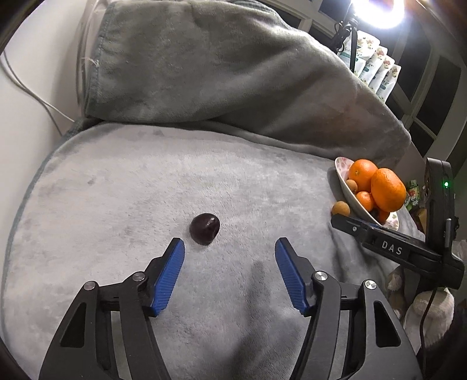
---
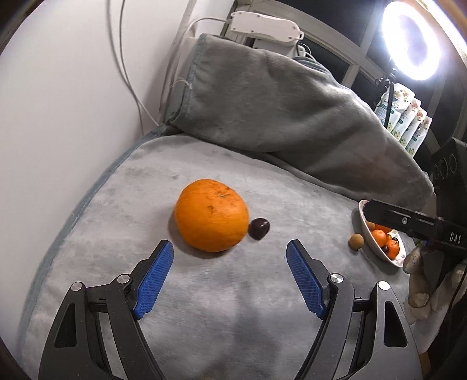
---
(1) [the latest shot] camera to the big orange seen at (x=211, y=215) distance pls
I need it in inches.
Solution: 5.7 inches
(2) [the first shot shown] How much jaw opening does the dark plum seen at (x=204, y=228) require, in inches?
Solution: 0.9 inches
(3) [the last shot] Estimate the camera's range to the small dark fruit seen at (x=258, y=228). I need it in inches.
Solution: 7.8 inches
